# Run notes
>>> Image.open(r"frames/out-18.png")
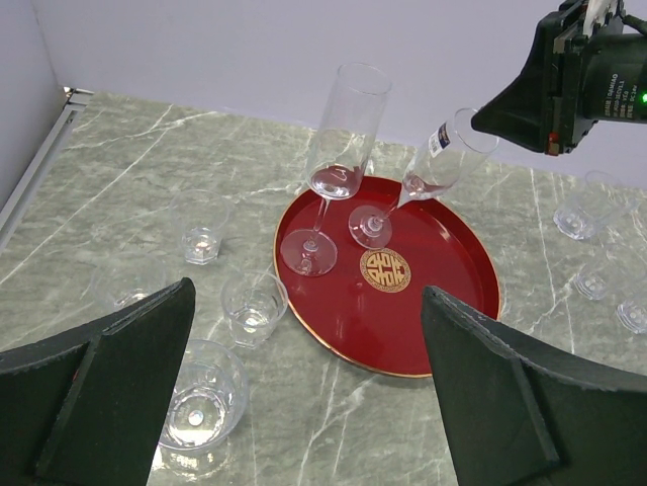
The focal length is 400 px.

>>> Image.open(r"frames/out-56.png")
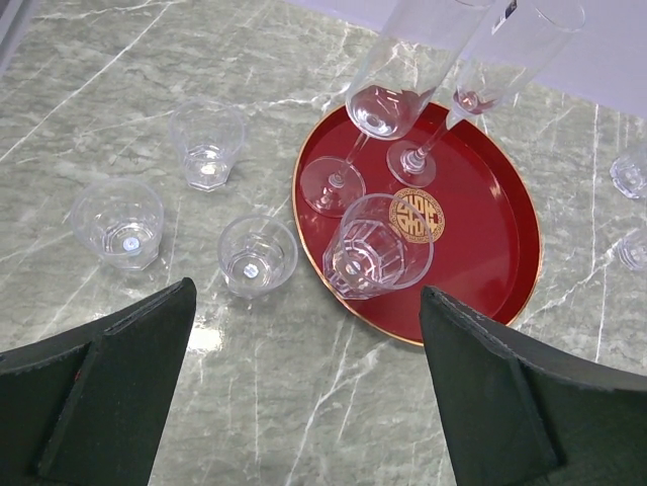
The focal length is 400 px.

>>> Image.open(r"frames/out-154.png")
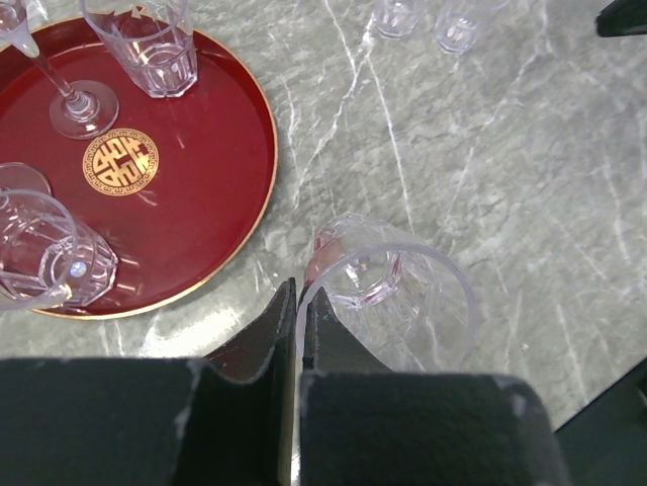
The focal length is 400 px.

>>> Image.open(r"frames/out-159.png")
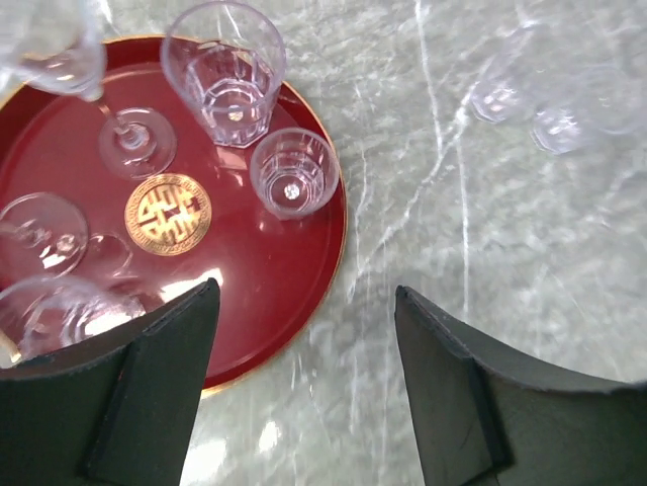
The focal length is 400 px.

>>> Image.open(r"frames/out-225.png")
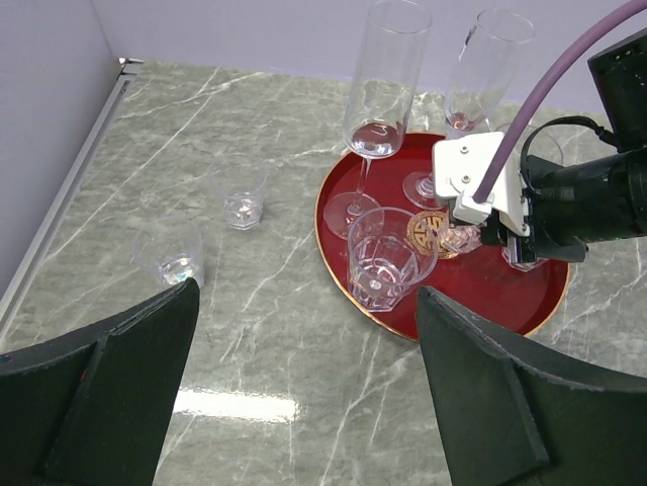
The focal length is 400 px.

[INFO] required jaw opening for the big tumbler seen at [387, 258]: 8.1 cm
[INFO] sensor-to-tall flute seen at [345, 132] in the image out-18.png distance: 35.0 cm
